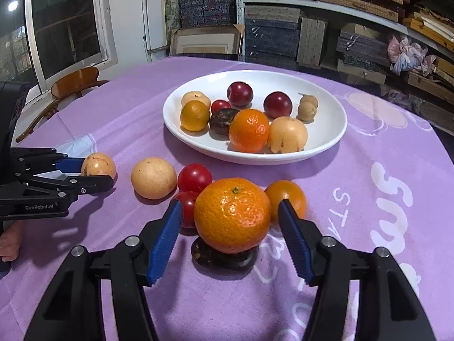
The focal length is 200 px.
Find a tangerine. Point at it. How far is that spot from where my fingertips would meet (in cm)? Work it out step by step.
Where the fingertips would meet: pixel (231, 208), depth ≈ 12.9 cm
Tangerine: pixel (231, 210), depth ≈ 10.1 cm
Ahead = object depth − fingertip depth = 10.1 − 12.9 = -2.8 cm
Right of the fingertips ≈ 0.0 cm
Down from the fingertips ≈ -0.7 cm
Total distance = √(ahead² + right² + down²) = √((-2.8)² + 0.0² + (-0.7)²) = 2.9 cm
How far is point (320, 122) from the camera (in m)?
0.255
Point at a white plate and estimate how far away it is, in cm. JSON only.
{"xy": [327, 129], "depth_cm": 23.3}
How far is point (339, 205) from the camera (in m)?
0.166
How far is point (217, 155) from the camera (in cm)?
18.5
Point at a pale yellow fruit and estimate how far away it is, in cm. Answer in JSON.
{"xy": [288, 132], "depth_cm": 18.9}
